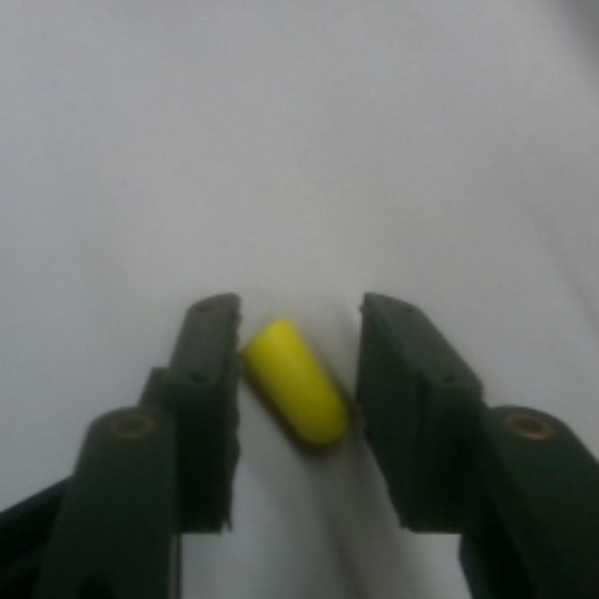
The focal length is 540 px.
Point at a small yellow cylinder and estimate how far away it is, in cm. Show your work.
Pixel: (295, 380)
Edge pixels: (257, 334), (337, 443)
Size in the image = √((337 − 257)² + (443 − 334)²) = 135 px
Real size ≈ 2.8 cm
Distance = focal length × real size ÷ size in the image = 540 × 2.8 ÷ 135 = 11.2 cm
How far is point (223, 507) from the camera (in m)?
0.073
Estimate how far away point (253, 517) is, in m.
0.109
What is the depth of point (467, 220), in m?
0.125
